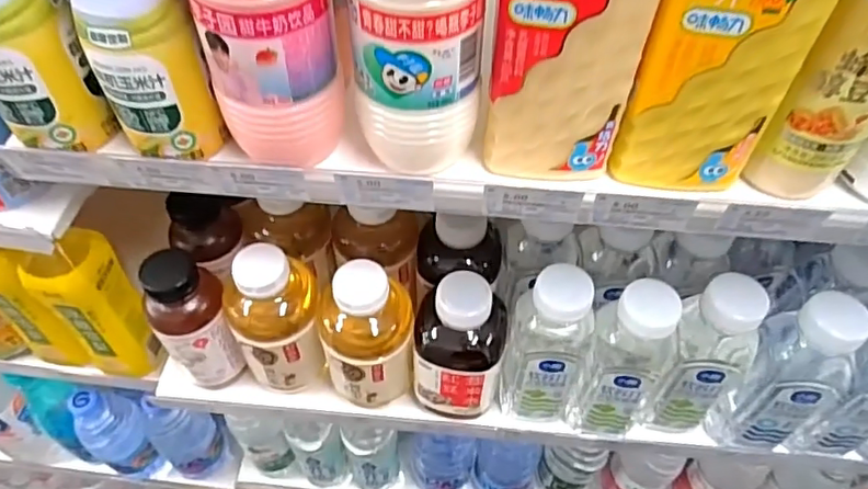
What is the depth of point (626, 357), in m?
0.434
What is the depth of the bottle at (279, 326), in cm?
49.7
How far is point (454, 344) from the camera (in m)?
0.450
